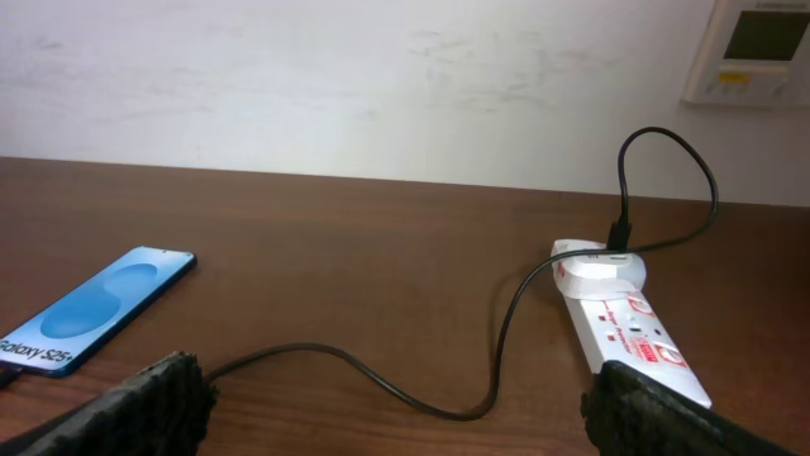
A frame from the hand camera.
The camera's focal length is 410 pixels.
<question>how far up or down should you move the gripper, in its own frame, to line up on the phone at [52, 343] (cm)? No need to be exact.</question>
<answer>Down: 14 cm</answer>
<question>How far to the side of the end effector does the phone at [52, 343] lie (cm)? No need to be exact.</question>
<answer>Left: 27 cm</answer>
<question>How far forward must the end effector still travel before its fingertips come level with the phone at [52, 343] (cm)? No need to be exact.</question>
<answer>17 cm</answer>
